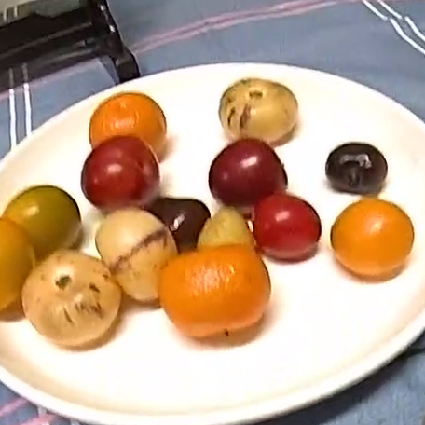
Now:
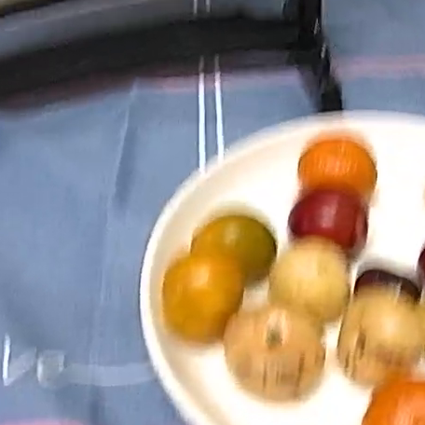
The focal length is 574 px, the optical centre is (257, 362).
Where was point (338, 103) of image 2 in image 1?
[135, 73]
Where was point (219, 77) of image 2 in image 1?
[27, 81]
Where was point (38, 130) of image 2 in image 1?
out of view
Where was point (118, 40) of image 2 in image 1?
out of view
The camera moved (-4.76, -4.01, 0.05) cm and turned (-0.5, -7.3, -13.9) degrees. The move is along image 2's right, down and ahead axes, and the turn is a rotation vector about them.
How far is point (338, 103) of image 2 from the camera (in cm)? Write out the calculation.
Same point in image 1: (135, 73)
Lens distortion: too large to triangulate
Estimated depth ≈ 39.3 cm
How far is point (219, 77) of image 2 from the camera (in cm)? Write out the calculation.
Same point in image 1: (27, 81)
Lens distortion: too large to triangulate
Estimated depth ≈ 43.7 cm
